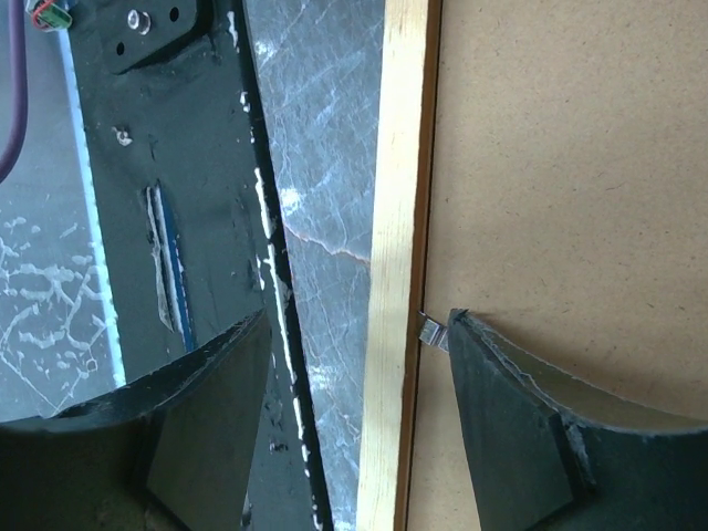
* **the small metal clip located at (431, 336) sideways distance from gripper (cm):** right 2.5
